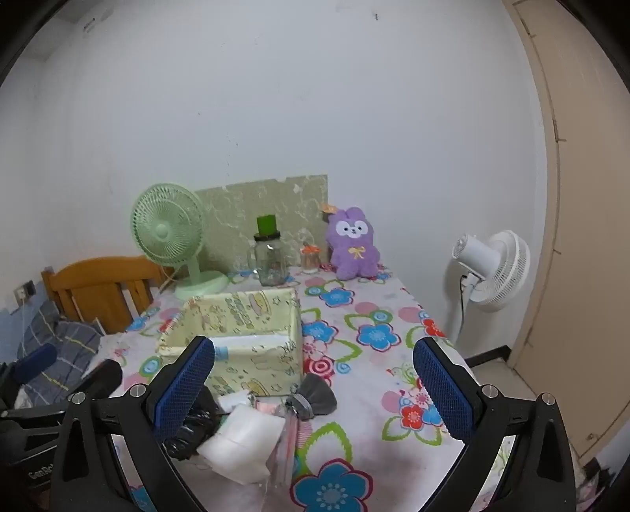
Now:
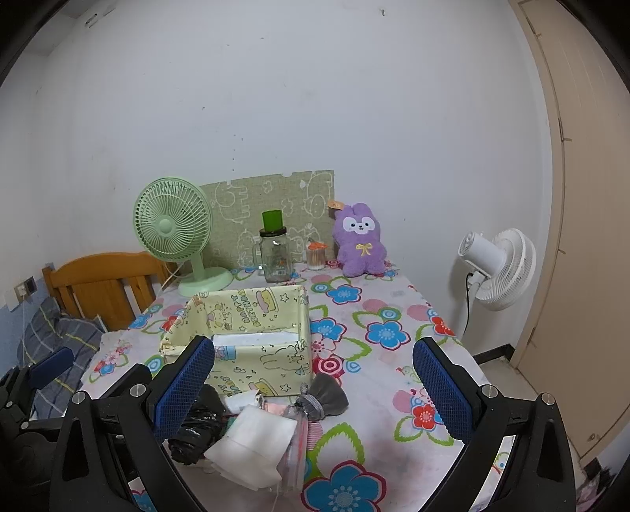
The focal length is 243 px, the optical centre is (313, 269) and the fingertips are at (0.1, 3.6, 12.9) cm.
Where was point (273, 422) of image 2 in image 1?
[264, 420]
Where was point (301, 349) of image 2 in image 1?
[290, 350]
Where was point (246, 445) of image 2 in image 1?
[237, 441]
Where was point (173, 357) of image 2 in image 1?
[169, 357]
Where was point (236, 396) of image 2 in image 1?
[228, 395]
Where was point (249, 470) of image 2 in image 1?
[239, 466]
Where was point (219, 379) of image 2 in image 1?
[213, 379]
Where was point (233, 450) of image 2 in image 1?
[225, 446]
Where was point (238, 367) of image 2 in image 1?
[230, 367]
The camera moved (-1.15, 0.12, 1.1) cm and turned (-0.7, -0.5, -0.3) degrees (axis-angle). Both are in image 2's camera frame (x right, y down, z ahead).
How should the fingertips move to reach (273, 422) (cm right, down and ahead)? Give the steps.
Match in image 1: (264, 420)
Lens distortion: too large to triangulate
Estimated depth ≈ 21.3 cm
Right of the camera ≈ -4.1 cm
Down from the camera ≈ 15.8 cm
Offset = (right, down, depth) − fingertips = (-4.1, 15.8, 21.3) − (0.1, 3.6, 12.9) = (-4.2, 12.2, 8.4) cm
Between the fingers? no
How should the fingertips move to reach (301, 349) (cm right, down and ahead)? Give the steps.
Match in image 1: (290, 350)
Lens distortion: small
Corrected for the turn = (290, 350) rotated by (0.7, 0.5, 0.3) degrees = (292, 347)
Disparity in x = 292 − 301 = -9 px, too small to triangulate
Estimated depth ≈ 26.5 cm
Right of the camera ≈ -1.3 cm
Down from the camera ≈ 9.0 cm
Offset = (right, down, depth) − fingertips = (-1.3, 9.0, 26.5) − (0.1, 3.6, 12.9) = (-1.4, 5.4, 13.6) cm
Between the fingers? no
